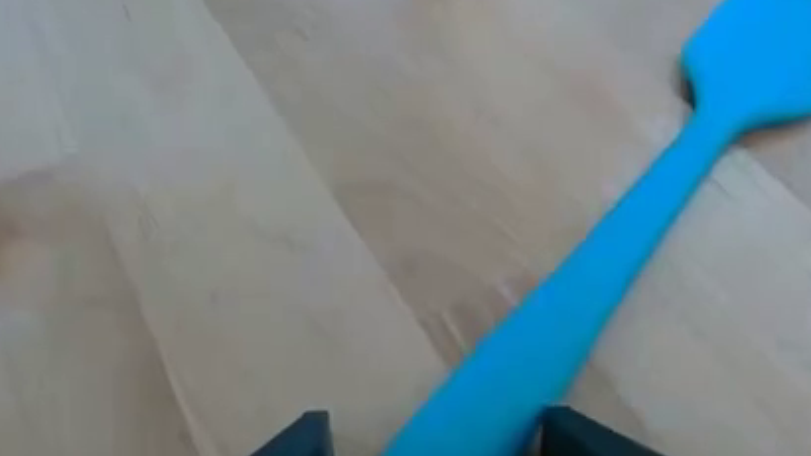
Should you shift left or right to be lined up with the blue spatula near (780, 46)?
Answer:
right
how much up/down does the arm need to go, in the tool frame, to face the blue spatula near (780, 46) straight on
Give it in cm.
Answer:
up by 6 cm
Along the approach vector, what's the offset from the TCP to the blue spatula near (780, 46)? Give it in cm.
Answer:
4 cm
